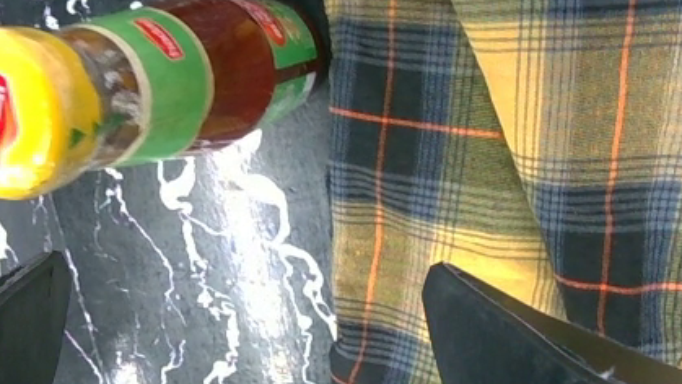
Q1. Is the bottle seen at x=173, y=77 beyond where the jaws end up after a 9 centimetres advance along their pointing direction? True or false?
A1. False.

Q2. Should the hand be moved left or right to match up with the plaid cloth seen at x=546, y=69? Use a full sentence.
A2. Relative to the gripper, the plaid cloth seen at x=546, y=69 is on the right.

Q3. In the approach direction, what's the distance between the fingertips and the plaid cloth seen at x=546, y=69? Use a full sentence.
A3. Counting only the direction the gripper points, the plaid cloth seen at x=546, y=69 is ahead of the jaw tips by 3.5 inches.

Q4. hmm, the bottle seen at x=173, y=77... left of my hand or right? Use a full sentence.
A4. The lateral correction needed for the bottle seen at x=173, y=77 is to the left.

